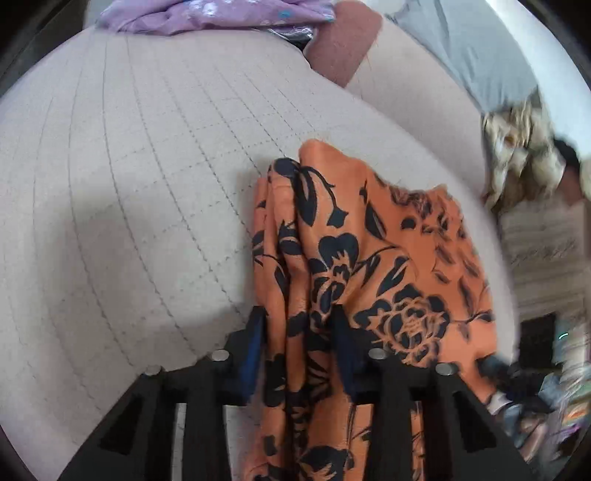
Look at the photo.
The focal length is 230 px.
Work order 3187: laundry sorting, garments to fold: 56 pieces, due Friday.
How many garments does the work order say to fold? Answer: 56 pieces
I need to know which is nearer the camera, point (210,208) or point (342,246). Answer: Going with point (342,246).
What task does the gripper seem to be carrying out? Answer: It seems to be picking up or handling a piece of patterned fabric.
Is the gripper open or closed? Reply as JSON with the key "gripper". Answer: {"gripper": "open"}
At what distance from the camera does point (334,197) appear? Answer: 13.1 centimetres.
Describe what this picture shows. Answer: A black two-fingered gripper is at an orange cloth with a dark floral print, on a pale quilted surface with other fabrics around its edges.
